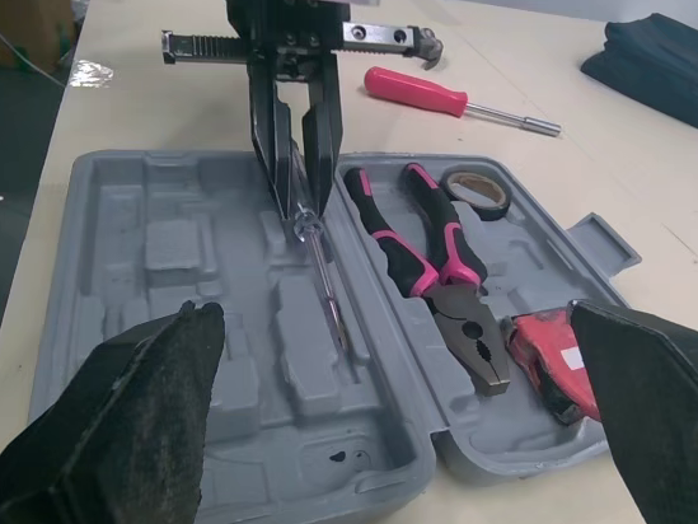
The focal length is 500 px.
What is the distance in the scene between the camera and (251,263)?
0.751 feet

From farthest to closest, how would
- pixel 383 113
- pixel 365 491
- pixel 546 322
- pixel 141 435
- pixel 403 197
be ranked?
pixel 383 113 → pixel 403 197 → pixel 546 322 → pixel 365 491 → pixel 141 435

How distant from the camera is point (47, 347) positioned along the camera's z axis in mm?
167

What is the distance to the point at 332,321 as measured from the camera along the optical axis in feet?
0.685

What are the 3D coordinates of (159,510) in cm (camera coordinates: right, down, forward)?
(-2.5, 3.3, 6.7)

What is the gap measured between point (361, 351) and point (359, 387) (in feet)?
0.046

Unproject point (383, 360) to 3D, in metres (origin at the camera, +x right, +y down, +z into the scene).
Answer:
(0.013, 0.037, 0.187)

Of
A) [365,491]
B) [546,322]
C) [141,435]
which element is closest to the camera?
[141,435]

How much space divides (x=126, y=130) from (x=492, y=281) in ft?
0.782

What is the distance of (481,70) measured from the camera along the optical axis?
517 millimetres

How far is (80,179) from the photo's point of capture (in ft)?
0.770

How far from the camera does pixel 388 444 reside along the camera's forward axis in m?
0.175

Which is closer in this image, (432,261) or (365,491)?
(365,491)

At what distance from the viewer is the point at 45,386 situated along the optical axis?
0.511 feet

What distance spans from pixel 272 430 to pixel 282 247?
0.090 meters

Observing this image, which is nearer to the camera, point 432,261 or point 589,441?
point 589,441

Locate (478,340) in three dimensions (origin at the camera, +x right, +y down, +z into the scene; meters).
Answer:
(0.054, 0.032, 0.204)

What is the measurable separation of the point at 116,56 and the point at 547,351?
0.377 m

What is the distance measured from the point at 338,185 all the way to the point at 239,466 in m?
0.147

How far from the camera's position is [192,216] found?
0.244 m

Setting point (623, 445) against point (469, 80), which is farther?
point (469, 80)

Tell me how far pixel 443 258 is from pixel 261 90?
4.50 inches

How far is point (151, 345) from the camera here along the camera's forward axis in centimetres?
7.3
